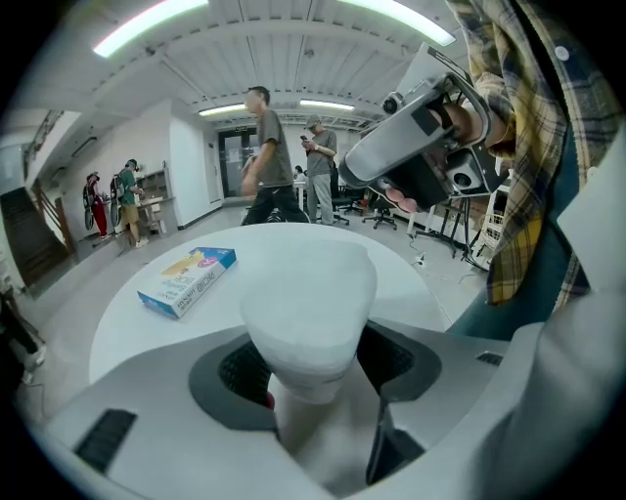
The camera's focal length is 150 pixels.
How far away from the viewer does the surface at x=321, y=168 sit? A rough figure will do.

6 feet

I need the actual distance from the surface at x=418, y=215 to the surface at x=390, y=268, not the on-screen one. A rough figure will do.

10 feet

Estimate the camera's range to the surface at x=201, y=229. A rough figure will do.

8 feet

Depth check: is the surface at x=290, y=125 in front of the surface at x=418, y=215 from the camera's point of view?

no

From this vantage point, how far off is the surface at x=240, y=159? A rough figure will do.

14 feet

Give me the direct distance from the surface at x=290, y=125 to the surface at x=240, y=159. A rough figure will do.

6 feet

